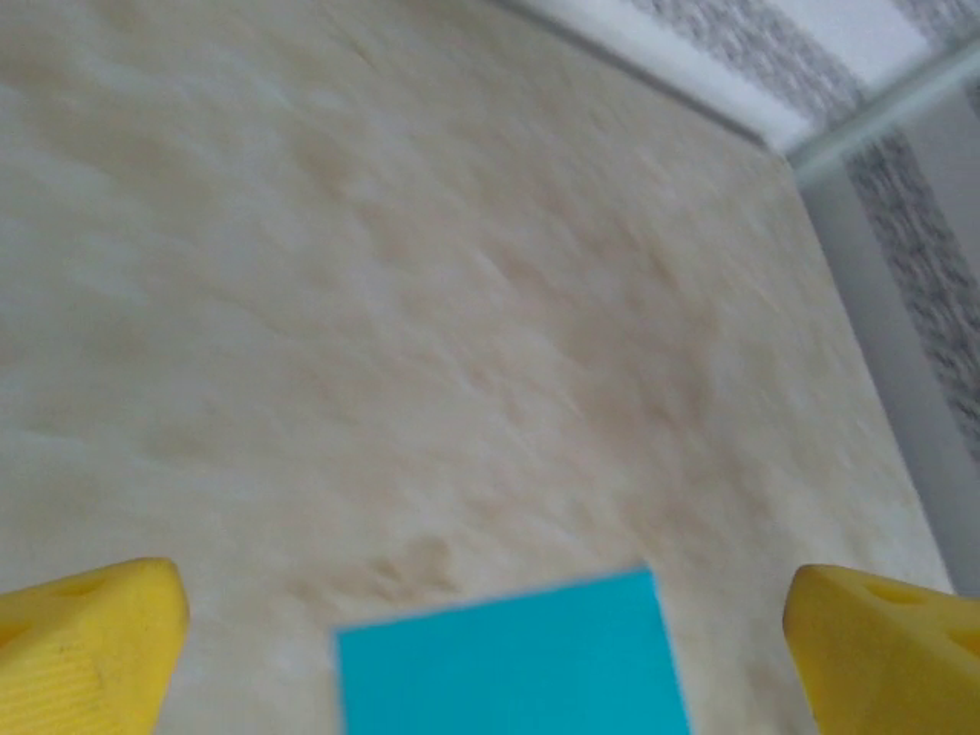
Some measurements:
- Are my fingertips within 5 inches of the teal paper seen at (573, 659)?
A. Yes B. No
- B
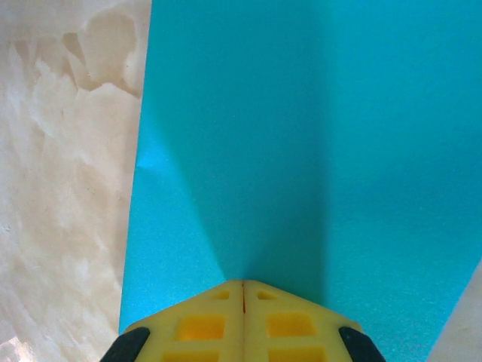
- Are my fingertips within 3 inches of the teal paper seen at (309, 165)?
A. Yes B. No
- A
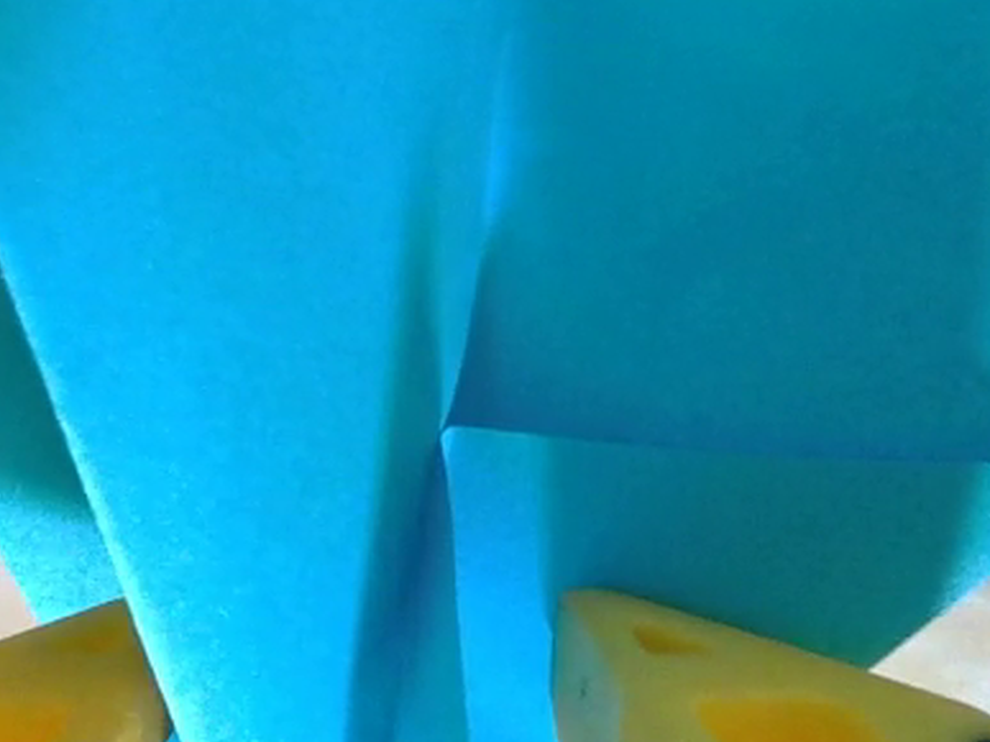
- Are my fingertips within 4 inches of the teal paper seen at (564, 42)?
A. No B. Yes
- B
